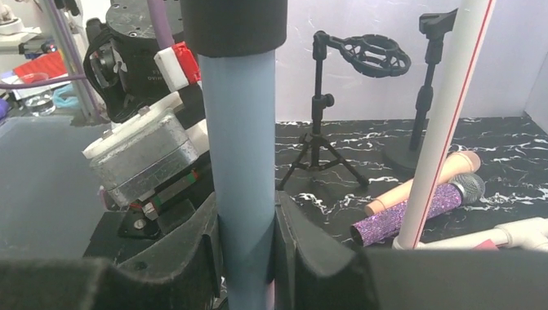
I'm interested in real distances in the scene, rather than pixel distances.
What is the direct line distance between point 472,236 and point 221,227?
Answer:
Roughly 506mm in a straight line.
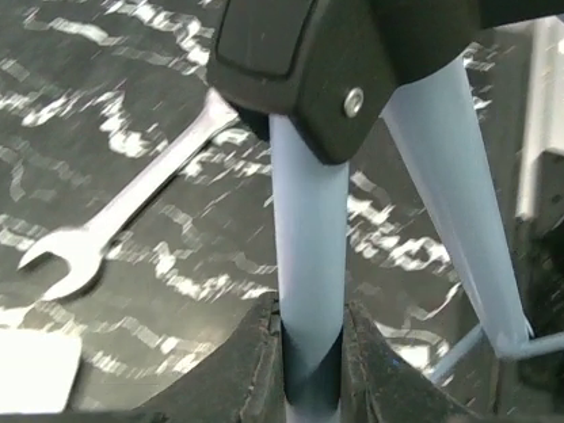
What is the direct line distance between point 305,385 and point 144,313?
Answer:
Roughly 268mm in a straight line.
